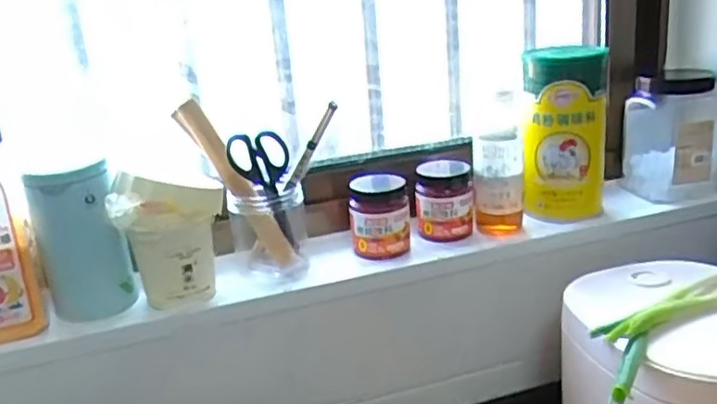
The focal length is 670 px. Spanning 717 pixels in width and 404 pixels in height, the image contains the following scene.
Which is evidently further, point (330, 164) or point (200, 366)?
point (330, 164)

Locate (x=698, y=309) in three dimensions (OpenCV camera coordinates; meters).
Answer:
(0.321, 0.101, 0.634)

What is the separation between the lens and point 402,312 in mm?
755

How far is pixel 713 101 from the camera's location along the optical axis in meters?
0.86

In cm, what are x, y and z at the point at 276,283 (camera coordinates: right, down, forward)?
(-9.0, 8.9, 74.0)

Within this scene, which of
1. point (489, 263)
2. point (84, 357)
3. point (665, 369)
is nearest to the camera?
point (665, 369)

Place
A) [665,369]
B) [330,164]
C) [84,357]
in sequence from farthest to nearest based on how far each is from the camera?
1. [330,164]
2. [84,357]
3. [665,369]

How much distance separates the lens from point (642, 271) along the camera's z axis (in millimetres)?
735

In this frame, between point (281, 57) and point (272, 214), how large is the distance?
0.850 feet

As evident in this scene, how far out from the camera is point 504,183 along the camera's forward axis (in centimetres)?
78.0

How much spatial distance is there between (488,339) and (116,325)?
1.382ft

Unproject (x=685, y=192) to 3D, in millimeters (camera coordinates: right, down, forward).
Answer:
(412, -12, 847)

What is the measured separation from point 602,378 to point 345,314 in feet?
0.87

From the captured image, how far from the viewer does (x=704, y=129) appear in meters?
0.83

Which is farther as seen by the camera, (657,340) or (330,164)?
(330,164)

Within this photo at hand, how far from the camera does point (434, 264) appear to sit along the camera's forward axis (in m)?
0.74

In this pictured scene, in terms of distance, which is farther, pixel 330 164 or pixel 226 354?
pixel 330 164

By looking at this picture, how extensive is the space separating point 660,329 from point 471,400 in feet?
0.92

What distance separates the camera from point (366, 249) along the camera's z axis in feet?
2.52

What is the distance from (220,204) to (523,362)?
0.41m

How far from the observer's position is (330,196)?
861 mm

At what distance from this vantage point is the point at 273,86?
908 mm

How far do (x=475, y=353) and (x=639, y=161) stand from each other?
1.132 feet
